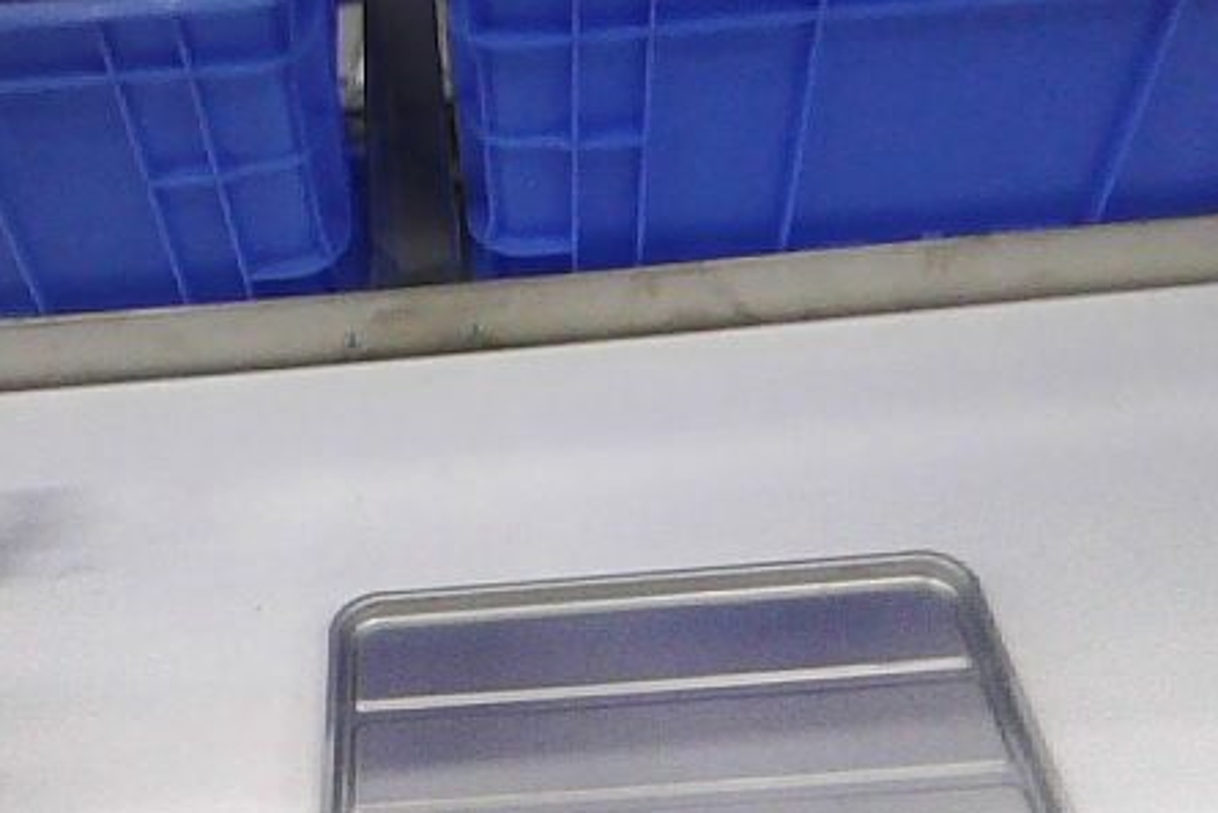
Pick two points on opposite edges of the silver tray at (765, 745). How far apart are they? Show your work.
True size ≈ 23.5 cm
Opposite edges: (329, 775), (1034, 728)
Size in the image = √((1034 − 329)² + (775 − 728)²) = 707 px
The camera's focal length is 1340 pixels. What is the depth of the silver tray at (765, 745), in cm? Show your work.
Depth = focal length × true size ÷ size in the image = 1340 × 23.5 ÷ 707 = 44.5 cm
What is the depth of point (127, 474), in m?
0.58
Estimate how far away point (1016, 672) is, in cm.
46.6
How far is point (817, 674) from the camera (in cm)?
47.1
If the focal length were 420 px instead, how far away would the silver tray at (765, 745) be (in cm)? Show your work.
Depth = focal length × true size ÷ size in the image = 420 × 23.5 ÷ 707 = 14.0 cm
